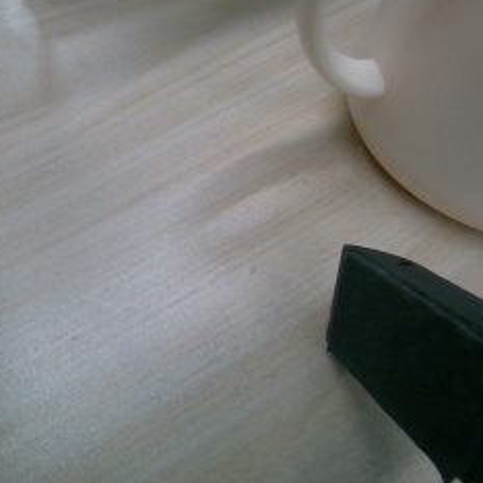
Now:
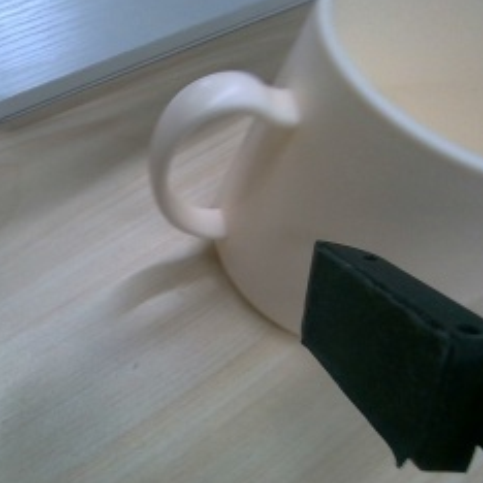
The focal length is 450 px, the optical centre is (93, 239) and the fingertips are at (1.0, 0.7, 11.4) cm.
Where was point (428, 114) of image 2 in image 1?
out of view
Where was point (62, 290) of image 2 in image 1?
[147, 174]
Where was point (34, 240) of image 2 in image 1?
[106, 116]
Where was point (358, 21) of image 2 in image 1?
out of view
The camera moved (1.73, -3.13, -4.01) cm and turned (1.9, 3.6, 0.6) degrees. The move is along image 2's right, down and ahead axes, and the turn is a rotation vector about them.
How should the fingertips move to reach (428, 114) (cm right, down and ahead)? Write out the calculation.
In image 1: out of view, so can't triangulate
Depth by eye ≈ 15.0 cm
Right of the camera = (x - centre x) * depth / focal length = (428 - 93) * 15.0 / 450 = 11.2 cm
Down from the camera = (y - centre y) * depth / focal length = (114 - 239) * 15.0 / 450 = -4.2 cm
From the fingertips = (right, down, depth) - fingertips = (11.2, -4.2, 15.0) - (1.0, 0.7, 11.4) = (10.2, -4.9, 3.6) cm
Would the fingertips close on that exact spot? no
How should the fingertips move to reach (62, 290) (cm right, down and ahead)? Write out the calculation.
In image 1: (147, 174)
Lens distortion: small
Without the rotation = (147, 174) rotated by (-1.9, -3.6, -0.6) degrees = (118, 189)
Disparity in y = 189 - 290 = -101 px
Pixels from centre = 189 - 239 = -50 px
Depth = (focal length * move down - pixels from centre * move ahead) / disparity = (450 * (-3.13) - (-50) * (-4.01)) / (-101) = (-1408.5 - 200.5) / (-101) = -1609 / (-101) = 15.9 cm
Right of the camera = (x - centre x) * depth / focal length = (62 - 93) * 15.9 / 450 = -1.1 cm
Down from the camera = (y - centre y) * depth / focal length = (290 - 239) * 15.9 / 450 = 1.8 cm
From the fingertips = (right, down, depth) - fingertips = (-1.1, 1.8, 15.9) - (1.0, 0.7, 11.4) = (-2.1, 1.1, 4.5) cm
Would the fingertips close on that exact spot? no
